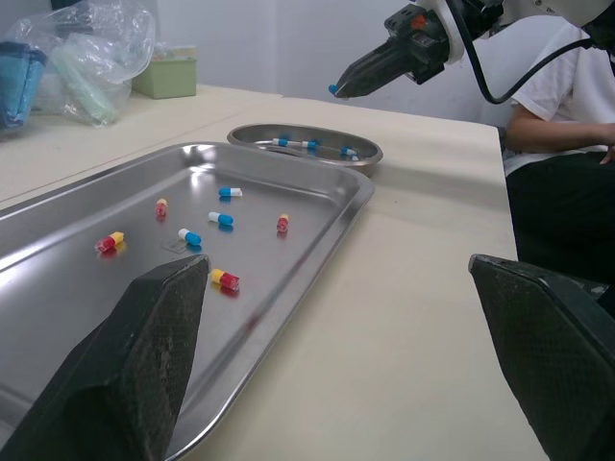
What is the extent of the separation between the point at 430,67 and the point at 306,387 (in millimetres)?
288

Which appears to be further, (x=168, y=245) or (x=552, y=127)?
(x=552, y=127)

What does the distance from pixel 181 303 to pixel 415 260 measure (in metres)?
0.218

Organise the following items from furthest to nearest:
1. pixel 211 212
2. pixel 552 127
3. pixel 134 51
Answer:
pixel 552 127 > pixel 134 51 > pixel 211 212

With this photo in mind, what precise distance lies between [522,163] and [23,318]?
99.6 centimetres

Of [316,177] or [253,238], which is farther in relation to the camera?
[316,177]

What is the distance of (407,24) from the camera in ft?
1.042

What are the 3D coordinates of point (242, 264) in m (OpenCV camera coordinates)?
(-0.046, 0.023, 0.255)

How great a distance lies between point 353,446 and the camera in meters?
0.153

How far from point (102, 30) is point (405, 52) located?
0.539m

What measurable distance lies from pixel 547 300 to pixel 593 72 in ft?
3.606

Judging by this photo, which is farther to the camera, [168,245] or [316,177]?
[316,177]

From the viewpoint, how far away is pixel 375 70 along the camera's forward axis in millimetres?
347

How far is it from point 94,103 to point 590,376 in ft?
1.991

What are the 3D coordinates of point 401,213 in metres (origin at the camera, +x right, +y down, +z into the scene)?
(0.081, -0.015, 0.338)

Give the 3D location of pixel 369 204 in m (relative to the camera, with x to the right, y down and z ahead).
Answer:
(0.055, -0.024, 0.350)

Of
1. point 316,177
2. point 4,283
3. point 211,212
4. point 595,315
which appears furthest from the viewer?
point 316,177

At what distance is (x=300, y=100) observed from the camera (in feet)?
2.428

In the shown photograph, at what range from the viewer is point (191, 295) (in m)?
0.089

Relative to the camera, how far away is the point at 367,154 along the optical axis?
16.80 inches

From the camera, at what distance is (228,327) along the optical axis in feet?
0.657

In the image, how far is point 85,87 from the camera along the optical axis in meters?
0.520

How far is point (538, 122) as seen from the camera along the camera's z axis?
0.914 meters
